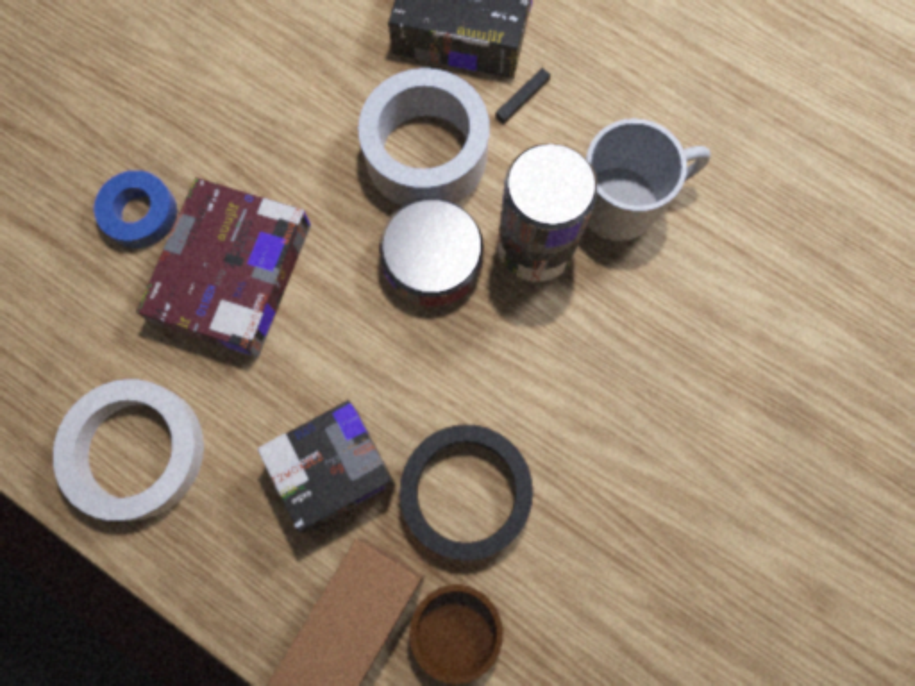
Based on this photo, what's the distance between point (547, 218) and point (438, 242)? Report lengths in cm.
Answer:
12 cm
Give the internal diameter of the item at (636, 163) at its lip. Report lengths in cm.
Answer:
7 cm
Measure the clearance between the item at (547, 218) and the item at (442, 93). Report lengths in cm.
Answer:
4 cm
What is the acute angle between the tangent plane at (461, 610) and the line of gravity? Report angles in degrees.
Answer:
90 deg
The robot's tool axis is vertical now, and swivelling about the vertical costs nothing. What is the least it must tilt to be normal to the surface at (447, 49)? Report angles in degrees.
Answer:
90 deg
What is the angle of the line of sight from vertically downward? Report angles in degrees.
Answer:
14 deg
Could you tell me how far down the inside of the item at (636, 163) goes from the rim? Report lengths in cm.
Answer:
7 cm
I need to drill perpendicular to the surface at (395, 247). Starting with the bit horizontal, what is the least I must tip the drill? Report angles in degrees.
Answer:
90 deg
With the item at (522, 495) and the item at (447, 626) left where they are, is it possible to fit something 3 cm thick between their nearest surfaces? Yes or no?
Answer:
no
